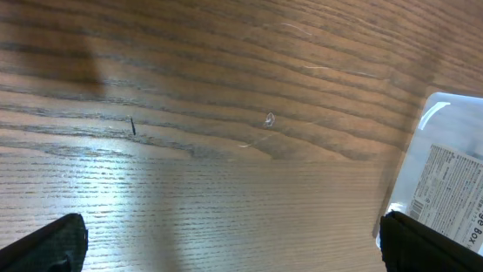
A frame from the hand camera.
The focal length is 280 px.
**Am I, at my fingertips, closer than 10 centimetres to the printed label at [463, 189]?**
No

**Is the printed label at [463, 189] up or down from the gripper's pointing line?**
Down

